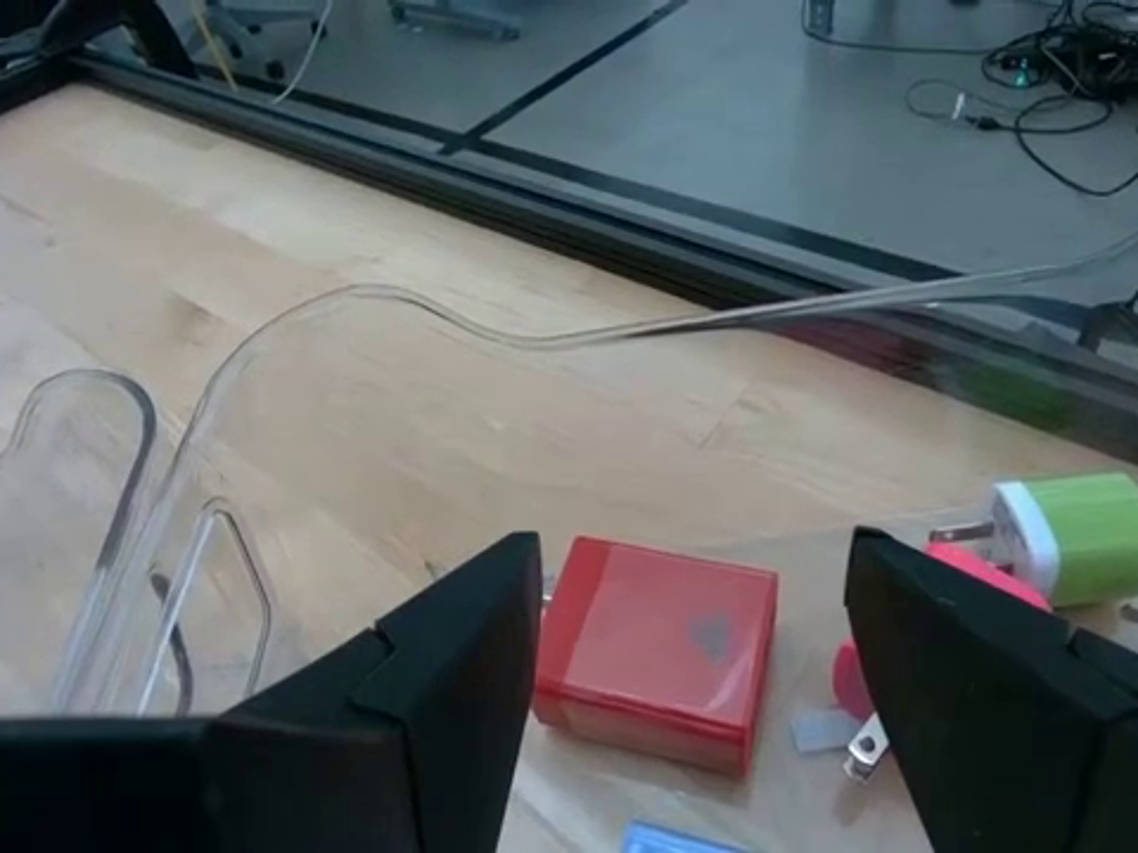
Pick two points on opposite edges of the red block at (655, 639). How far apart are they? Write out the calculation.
Actual size ≈ 5.0 cm
Edge pixels: (635, 752), (672, 554)
Apparent size = sqrt((672 - 635)^2 + (752 - 554)^2) = 201 px
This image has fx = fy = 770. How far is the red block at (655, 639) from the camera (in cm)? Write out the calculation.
Depth = focal length * actual size / apparent size = 770 * 5.0 / 201 = 19.2 cm
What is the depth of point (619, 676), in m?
0.18
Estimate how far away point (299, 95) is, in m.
2.65
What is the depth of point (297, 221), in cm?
39.8
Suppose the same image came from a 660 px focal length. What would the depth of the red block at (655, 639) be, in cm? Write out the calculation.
Depth = focal length * actual size / apparent size = 660 * 5.0 / 201 = 16.4 cm
